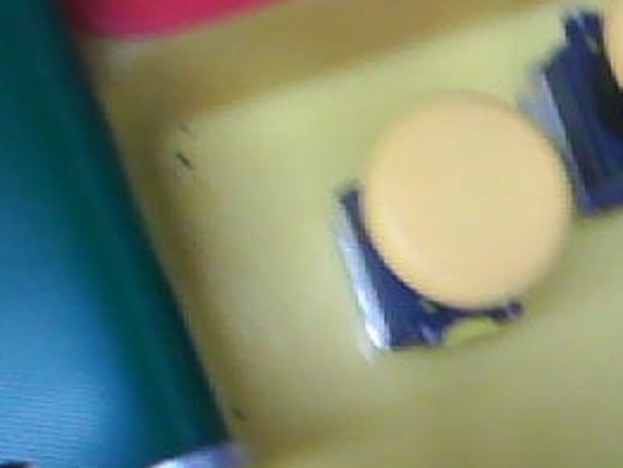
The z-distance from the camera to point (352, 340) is 28.3 cm.
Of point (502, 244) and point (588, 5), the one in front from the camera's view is point (502, 244).
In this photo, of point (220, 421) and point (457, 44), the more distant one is point (457, 44).
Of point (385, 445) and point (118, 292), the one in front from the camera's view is point (118, 292).
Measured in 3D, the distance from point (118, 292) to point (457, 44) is 12.5 cm.
